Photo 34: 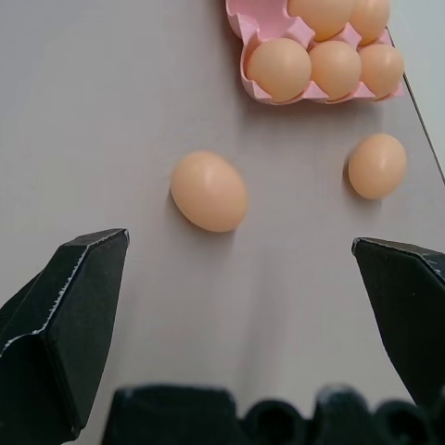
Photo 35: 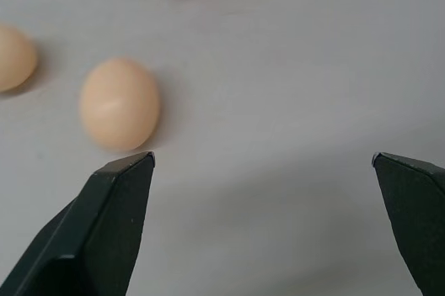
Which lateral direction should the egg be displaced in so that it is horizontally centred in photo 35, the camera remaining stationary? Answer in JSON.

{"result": "right"}

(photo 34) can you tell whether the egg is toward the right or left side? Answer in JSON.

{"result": "right"}

